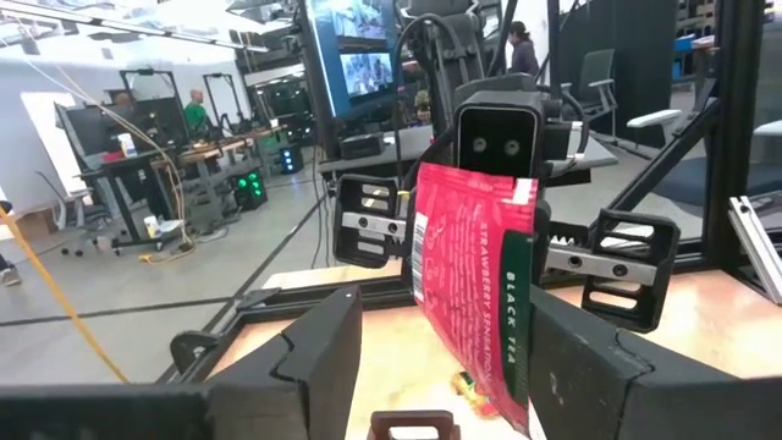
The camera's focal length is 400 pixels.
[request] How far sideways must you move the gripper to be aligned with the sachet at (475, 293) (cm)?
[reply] 1.2 centimetres right, roughly.
